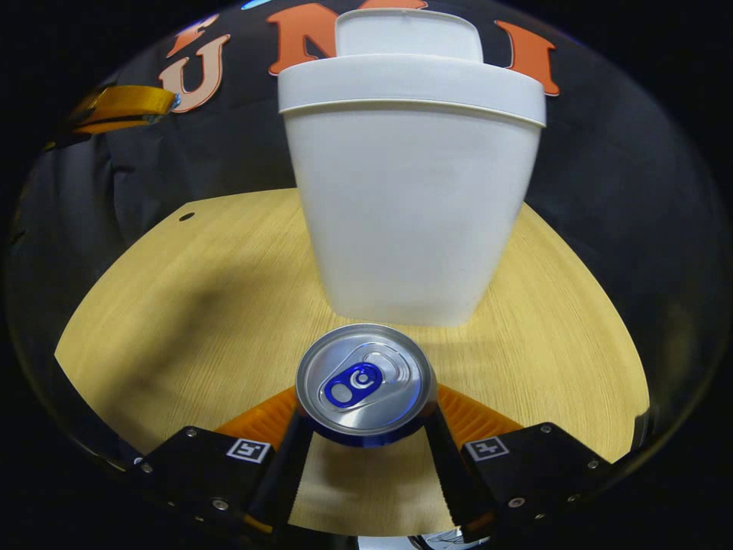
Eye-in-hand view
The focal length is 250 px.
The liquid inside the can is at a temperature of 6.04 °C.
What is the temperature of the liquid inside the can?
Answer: The liquid inside the can is at 6.04 °C.
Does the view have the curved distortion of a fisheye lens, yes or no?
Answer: Yes
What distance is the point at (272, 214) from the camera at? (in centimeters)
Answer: 49.2 centimetres
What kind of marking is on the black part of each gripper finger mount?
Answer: Each one has a small black-and-white square tag on it.
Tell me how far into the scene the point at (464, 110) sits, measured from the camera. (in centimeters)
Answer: 11.0 centimetres
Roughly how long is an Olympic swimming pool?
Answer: 50 metres
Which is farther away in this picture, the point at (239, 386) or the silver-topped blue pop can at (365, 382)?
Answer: the point at (239, 386)
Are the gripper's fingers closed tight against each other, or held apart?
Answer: Held apart, around a can
